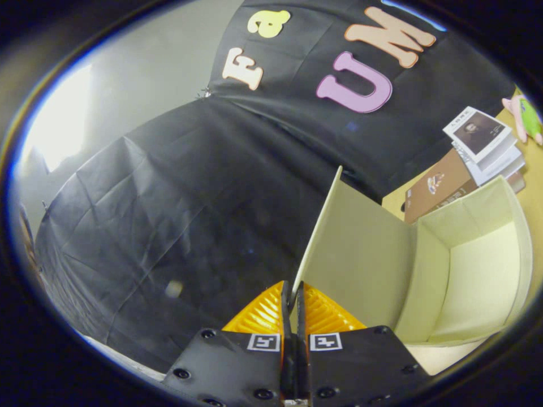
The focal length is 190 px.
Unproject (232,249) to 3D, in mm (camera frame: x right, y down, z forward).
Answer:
(-125, 160, 554)

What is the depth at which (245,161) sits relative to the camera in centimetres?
77.3

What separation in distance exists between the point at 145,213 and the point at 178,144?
1.310 feet

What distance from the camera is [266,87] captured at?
0.86m

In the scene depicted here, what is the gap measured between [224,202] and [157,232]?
10.31 inches

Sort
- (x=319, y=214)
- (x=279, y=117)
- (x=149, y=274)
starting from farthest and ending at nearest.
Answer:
(x=279, y=117)
(x=319, y=214)
(x=149, y=274)

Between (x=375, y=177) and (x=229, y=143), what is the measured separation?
2.597ft

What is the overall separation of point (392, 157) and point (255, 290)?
2.973ft

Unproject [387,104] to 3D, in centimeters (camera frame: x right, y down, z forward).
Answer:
(48.4, -51.3, 58.1)

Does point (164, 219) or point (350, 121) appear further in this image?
point (350, 121)

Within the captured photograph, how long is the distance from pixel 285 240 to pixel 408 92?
0.86 m

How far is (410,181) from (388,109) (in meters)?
0.40

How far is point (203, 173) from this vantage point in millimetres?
685

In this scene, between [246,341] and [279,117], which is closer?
[246,341]

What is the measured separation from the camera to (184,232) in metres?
0.54

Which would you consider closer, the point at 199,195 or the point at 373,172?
the point at 199,195

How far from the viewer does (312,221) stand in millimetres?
691

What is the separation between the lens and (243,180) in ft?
2.34

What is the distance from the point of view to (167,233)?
518mm

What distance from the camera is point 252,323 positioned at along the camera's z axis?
79mm

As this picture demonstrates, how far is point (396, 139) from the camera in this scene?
0.68m

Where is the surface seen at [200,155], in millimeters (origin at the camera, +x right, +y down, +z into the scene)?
(-307, -233, 732)

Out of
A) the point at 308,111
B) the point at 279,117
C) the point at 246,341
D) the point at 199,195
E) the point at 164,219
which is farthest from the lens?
the point at 279,117
